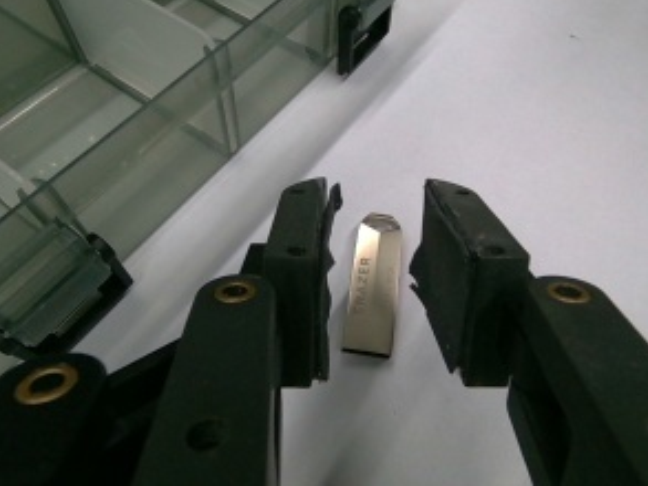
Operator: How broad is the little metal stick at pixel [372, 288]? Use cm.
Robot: 1.2 cm
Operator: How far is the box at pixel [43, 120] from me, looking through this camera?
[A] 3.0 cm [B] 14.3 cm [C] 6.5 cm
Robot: B
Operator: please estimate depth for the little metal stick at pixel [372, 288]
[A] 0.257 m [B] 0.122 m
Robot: B
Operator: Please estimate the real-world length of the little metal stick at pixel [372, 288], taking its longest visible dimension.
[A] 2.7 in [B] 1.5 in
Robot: B
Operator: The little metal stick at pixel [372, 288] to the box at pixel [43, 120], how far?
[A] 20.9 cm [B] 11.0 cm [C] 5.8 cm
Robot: B
